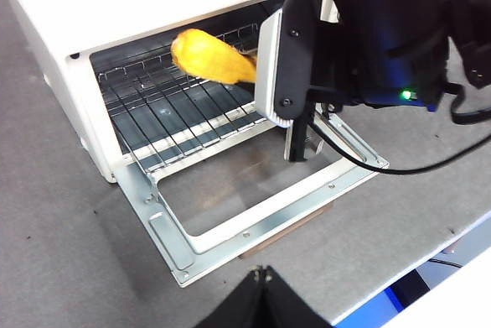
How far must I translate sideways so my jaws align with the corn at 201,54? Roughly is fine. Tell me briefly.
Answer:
Probably 4cm left.
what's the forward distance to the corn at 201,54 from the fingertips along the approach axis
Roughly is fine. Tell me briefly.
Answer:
The corn at 201,54: 18cm.
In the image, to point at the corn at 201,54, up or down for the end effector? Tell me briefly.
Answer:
Needs to go up.
